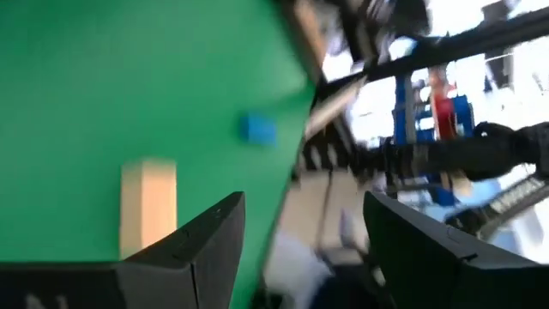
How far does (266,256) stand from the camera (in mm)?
346

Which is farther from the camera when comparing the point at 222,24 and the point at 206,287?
the point at 222,24

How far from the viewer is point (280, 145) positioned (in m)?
0.410

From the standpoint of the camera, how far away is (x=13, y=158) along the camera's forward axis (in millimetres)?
158

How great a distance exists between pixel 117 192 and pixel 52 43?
0.109 metres

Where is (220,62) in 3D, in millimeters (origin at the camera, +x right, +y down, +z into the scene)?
(-66, -111, 327)

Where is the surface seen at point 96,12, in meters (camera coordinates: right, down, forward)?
(-0.139, -0.111, 0.212)

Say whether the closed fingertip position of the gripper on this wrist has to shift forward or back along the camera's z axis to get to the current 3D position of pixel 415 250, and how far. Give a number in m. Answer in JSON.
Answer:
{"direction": "back", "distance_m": 0.038}

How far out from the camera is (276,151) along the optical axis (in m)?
0.398

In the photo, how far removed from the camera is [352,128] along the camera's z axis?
0.658m

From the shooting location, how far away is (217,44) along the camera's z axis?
0.327m

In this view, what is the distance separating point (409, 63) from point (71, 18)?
0.444 meters

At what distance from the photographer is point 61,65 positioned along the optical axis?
18.6 cm

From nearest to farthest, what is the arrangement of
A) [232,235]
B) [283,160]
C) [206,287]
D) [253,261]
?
[206,287], [232,235], [253,261], [283,160]

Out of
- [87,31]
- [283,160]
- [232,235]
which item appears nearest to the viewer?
[232,235]

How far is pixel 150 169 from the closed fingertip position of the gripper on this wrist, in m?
0.139

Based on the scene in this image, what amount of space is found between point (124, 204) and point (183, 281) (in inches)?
7.00

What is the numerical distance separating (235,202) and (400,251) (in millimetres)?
52

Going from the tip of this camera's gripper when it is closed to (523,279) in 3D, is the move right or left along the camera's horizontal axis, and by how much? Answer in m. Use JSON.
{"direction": "right", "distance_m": 0.029}

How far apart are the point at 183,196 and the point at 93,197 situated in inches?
3.01

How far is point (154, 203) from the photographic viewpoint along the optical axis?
20.1 centimetres

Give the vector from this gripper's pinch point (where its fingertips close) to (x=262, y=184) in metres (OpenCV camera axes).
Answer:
(-0.029, 0.017, 0.249)

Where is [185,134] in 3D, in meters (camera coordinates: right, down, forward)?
(-0.088, -0.022, 0.268)

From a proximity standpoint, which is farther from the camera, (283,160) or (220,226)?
(283,160)

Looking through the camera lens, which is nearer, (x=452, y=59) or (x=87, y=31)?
(x=87, y=31)

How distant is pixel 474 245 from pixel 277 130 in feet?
1.162

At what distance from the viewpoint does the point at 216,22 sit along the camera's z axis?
331 millimetres
